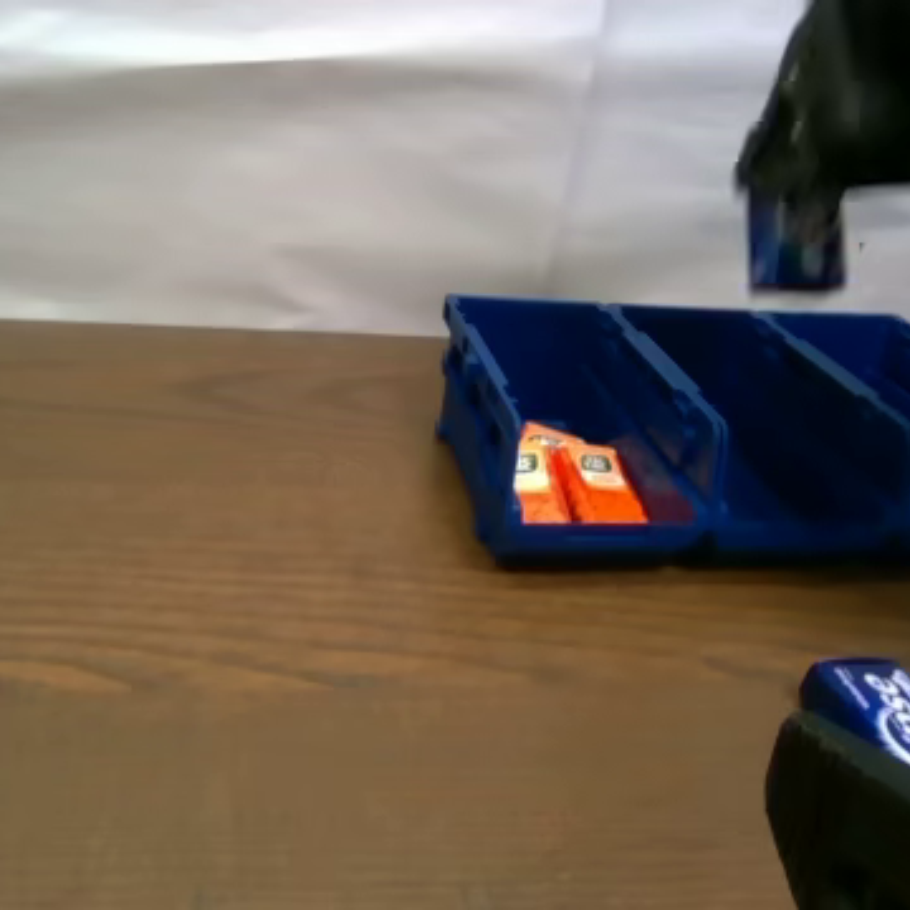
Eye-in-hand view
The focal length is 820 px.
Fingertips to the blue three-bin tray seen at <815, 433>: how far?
About 42.0 cm.

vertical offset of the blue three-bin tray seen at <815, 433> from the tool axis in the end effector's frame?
Down 10.9 cm.

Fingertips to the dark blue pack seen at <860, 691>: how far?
About 29.0 cm.

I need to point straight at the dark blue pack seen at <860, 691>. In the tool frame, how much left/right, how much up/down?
Right 18.0 cm, down 14.3 cm.

